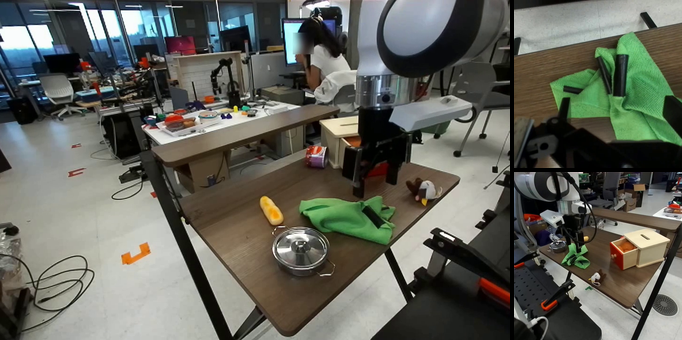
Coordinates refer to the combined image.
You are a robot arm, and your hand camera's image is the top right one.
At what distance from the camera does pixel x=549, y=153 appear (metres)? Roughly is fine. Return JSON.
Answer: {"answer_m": 0.11}
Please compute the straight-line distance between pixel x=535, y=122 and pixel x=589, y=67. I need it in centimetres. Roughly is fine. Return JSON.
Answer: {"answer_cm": 11}
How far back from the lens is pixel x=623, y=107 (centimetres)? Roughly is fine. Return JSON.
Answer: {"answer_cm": 23}
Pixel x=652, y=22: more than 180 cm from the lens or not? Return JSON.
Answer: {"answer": false}
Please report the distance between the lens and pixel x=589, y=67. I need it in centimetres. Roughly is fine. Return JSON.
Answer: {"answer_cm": 24}
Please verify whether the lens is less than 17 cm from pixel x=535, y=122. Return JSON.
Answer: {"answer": false}
